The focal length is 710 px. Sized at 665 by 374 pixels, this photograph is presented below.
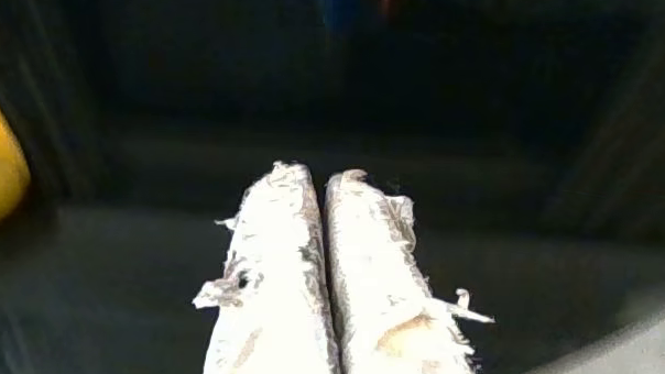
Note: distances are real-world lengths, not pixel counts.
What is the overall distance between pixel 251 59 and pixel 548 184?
0.483 ft

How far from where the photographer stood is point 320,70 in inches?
13.46

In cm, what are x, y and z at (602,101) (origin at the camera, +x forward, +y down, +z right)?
(34.2, -3.8, 12.2)

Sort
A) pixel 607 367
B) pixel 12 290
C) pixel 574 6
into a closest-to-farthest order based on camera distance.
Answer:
pixel 12 290 < pixel 574 6 < pixel 607 367

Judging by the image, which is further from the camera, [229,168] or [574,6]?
[574,6]

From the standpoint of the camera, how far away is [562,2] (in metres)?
0.372

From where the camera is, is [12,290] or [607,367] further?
[607,367]

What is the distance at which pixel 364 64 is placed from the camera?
346mm

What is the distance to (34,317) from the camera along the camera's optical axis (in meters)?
0.268

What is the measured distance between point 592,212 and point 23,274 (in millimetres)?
239

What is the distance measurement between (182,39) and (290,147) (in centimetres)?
8.4

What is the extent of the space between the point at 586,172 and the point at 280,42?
0.152m

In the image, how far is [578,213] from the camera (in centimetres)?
31.0

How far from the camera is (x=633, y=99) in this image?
0.344 metres

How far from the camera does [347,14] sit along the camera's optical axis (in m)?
0.361

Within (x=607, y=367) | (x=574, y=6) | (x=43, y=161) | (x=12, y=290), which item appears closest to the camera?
(x=12, y=290)

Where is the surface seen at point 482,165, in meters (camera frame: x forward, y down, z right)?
(0.320, -0.009, 0.064)

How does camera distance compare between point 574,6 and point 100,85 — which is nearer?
point 100,85

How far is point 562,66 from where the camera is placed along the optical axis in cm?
35.2

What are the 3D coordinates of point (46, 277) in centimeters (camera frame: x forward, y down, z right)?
(27.7, 3.7, -11.7)

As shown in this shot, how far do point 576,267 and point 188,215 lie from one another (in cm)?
16.1

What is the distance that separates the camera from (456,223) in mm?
303

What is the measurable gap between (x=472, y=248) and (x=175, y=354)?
0.420 feet
